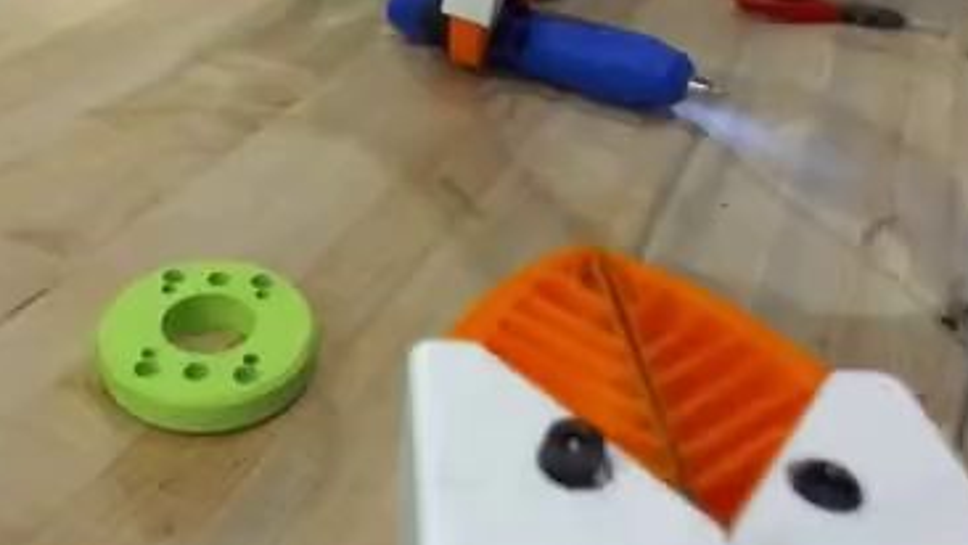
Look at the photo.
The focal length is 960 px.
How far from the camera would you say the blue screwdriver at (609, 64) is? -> The camera is 576 mm from the blue screwdriver at (609, 64).
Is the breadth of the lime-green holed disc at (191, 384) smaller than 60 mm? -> No
